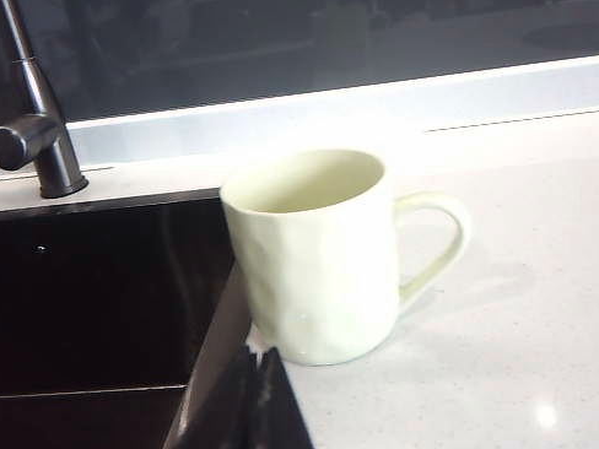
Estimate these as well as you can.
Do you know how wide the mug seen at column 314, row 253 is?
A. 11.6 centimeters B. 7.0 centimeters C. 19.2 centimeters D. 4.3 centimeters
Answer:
A
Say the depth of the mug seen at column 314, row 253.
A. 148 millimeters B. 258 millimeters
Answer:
B
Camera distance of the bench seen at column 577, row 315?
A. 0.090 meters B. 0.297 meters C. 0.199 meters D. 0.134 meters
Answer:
B
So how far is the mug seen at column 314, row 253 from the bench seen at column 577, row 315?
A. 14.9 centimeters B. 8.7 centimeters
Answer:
A
